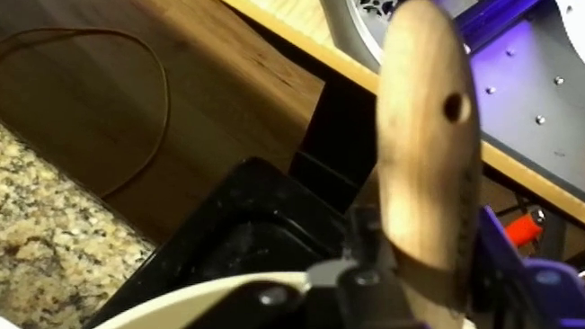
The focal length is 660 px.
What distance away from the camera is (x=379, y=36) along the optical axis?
0.456 metres

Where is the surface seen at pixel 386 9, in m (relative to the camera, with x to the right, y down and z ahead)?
(0.065, -0.106, 0.456)

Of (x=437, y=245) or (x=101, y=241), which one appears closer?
(x=437, y=245)

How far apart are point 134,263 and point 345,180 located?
0.328 metres

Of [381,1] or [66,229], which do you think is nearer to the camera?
[66,229]

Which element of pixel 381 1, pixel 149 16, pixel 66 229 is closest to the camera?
pixel 66 229

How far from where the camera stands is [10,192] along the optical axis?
403 millimetres

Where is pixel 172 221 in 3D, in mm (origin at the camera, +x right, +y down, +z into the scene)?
(-238, 114, 1313)

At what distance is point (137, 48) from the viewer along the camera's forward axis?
1473mm

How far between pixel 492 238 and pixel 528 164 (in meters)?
0.312

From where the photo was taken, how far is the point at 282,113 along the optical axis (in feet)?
4.830

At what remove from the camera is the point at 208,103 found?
1446 millimetres

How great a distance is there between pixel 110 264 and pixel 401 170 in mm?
291

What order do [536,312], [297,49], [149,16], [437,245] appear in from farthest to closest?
[149,16], [297,49], [437,245], [536,312]

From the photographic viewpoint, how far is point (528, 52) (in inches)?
18.75

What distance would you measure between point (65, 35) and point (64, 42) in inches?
0.73

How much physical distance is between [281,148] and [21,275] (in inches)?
41.93

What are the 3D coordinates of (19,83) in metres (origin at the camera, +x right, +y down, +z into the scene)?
(-0.566, -0.168, 1.387)

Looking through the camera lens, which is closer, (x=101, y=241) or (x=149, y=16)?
(x=101, y=241)

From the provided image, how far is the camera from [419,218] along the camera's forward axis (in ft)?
0.475

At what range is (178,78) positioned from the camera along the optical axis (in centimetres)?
145.9

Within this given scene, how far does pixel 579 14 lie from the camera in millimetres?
450

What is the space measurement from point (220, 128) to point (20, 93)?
16.30 inches
